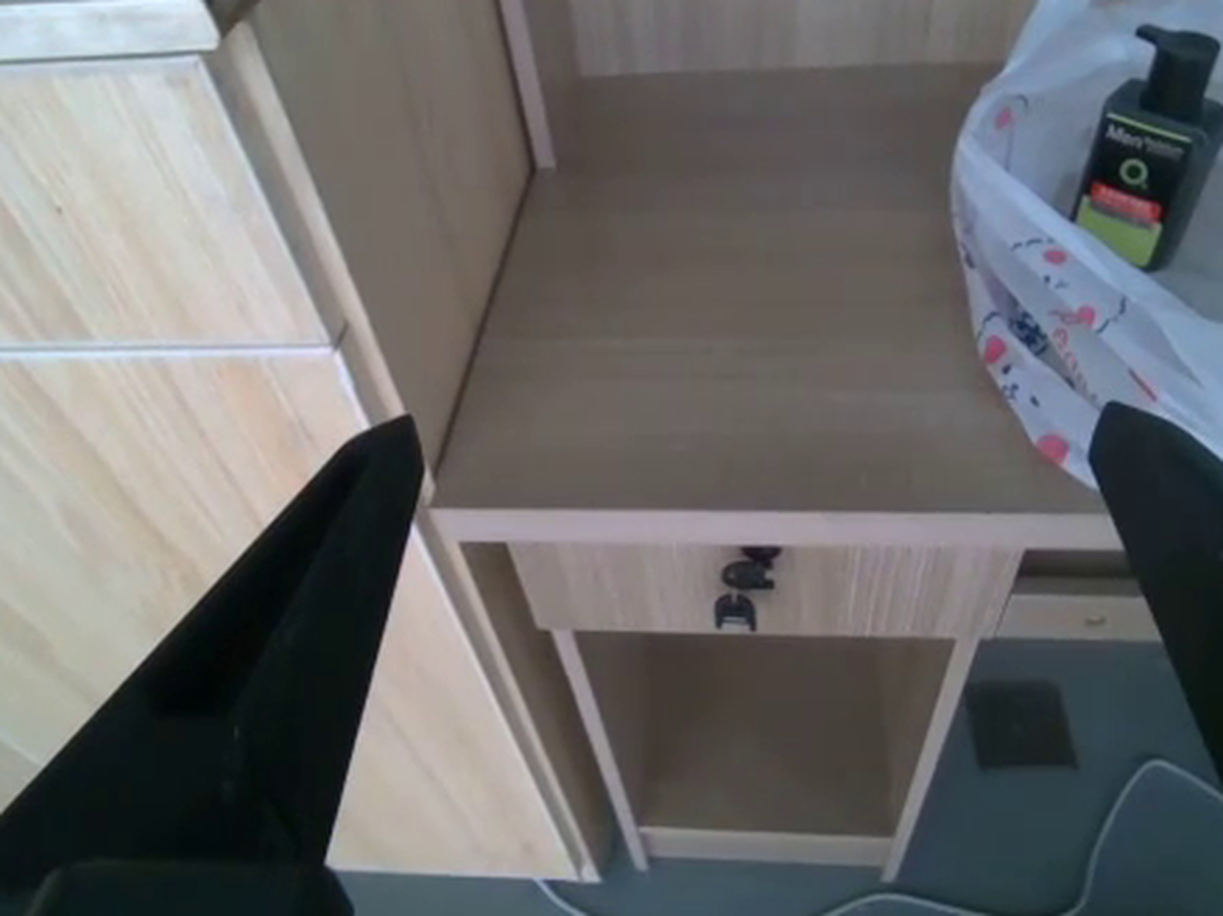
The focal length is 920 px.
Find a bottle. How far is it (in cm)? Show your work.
Location: (1165, 124)
Opposite edges: (1101, 120), (1209, 166)
Apparent size = √((1209 − 1101)² + (166 − 120)²) = 117 px
Actual size ≈ 6.0 cm
Depth = focal length × actual size ÷ apparent size = 920 × 6.0 ÷ 117 = 47.2 cm
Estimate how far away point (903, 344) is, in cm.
51.3
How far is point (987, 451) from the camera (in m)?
0.462
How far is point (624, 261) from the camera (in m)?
0.574
